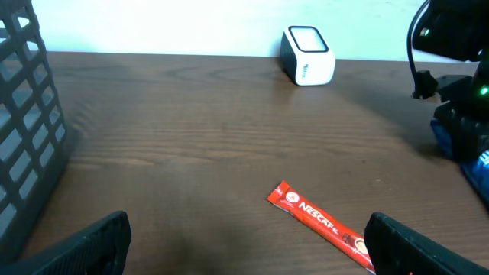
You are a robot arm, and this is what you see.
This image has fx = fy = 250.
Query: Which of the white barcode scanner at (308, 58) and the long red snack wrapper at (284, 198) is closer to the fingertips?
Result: The long red snack wrapper
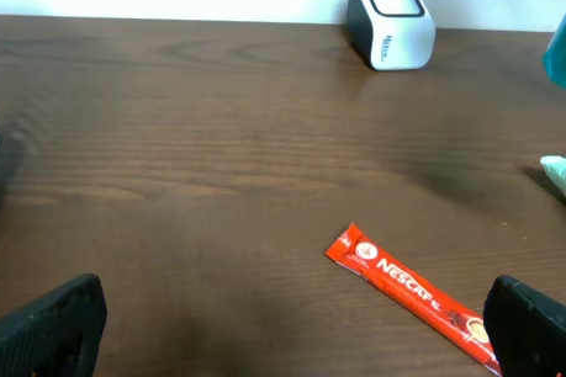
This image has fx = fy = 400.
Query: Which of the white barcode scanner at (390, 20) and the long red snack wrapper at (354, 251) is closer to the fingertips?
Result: The long red snack wrapper
